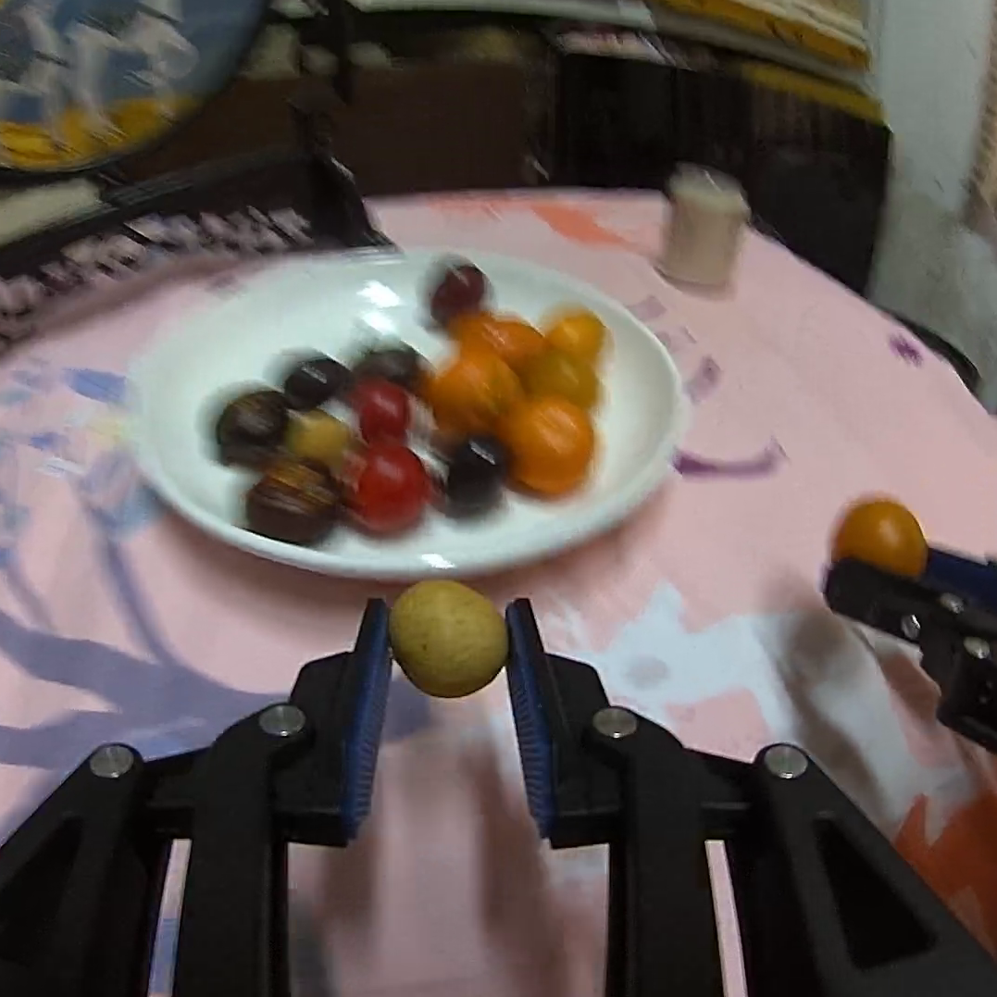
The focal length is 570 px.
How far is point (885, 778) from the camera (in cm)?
12.9
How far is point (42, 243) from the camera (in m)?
0.305
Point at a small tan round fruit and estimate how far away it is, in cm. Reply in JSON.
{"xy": [447, 638], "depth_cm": 10.8}
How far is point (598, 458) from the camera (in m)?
0.219
